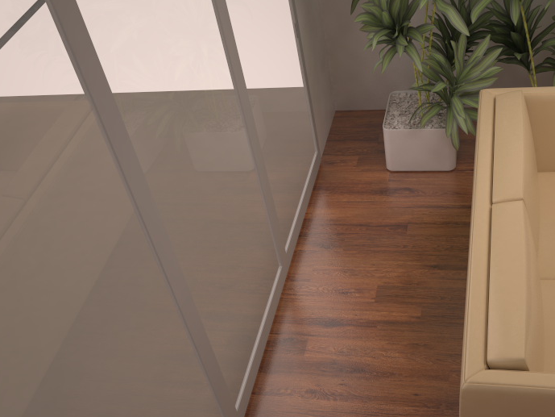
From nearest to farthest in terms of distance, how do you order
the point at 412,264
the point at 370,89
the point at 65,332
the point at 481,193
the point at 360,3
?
the point at 65,332 < the point at 481,193 < the point at 412,264 < the point at 360,3 < the point at 370,89

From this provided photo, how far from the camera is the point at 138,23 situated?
227 centimetres

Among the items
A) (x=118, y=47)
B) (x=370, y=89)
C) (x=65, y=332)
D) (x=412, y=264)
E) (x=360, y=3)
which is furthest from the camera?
(x=370, y=89)

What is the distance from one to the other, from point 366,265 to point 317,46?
1505 millimetres

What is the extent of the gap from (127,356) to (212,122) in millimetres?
1058

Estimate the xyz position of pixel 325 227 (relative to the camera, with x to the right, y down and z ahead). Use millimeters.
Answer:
(281, 114, 4137)

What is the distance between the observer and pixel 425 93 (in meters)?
4.20

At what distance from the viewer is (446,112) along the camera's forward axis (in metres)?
4.05

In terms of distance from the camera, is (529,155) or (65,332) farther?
(529,155)

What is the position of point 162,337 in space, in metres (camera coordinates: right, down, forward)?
(-0.39, 0.44, 2.41)

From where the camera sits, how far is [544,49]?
13.8ft

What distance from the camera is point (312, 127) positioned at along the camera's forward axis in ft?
14.5

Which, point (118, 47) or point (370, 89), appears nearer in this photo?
point (118, 47)

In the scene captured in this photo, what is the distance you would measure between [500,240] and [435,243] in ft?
4.06

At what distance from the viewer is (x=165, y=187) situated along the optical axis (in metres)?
2.45

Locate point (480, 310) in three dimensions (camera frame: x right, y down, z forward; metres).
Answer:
(0.71, 0.36, 2.43)

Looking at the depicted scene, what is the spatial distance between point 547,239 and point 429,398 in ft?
2.94

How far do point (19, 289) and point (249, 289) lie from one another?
1671 mm

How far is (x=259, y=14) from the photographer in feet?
11.2

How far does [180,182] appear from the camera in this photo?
2559 mm

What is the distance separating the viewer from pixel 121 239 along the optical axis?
84.8 inches

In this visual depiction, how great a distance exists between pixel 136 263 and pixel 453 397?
5.39ft
